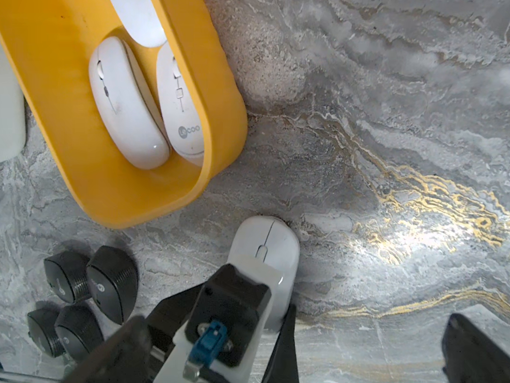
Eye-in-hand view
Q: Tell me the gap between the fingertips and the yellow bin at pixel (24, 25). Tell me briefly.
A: Roughly 33.0 cm.
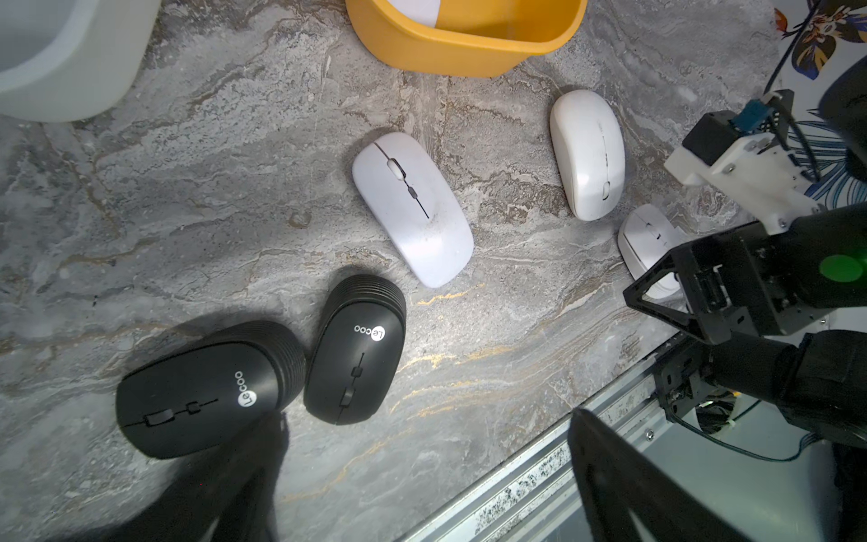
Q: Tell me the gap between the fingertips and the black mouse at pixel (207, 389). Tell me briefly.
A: Roughly 14.3 cm.
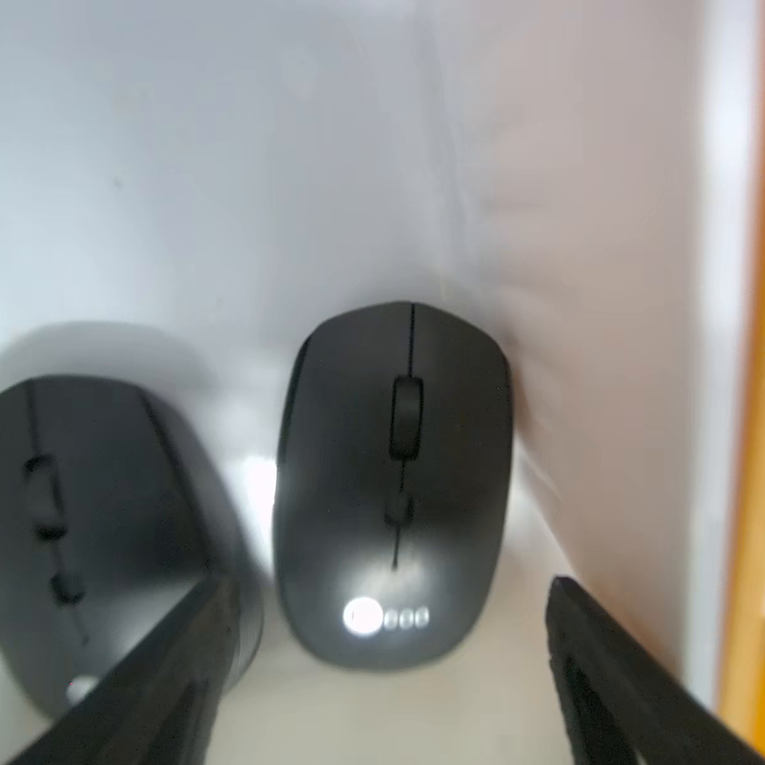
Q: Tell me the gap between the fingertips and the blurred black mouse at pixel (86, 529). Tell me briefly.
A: Roughly 7.4 cm.
